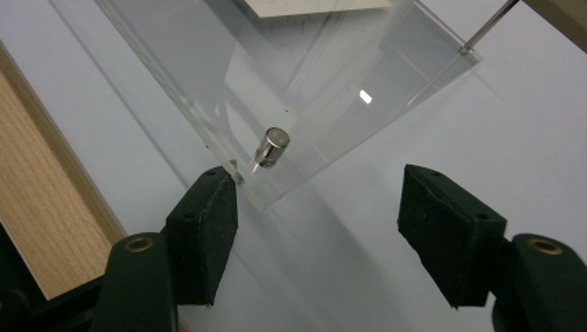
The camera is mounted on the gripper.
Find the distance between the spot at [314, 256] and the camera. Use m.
0.135 meters
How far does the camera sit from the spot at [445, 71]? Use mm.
231 millimeters
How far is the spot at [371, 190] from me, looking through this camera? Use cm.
16.3 centimeters
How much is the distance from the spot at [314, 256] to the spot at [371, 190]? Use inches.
2.0 inches
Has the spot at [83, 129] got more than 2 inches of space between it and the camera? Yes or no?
yes
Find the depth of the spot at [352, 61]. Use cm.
21.1 centimeters
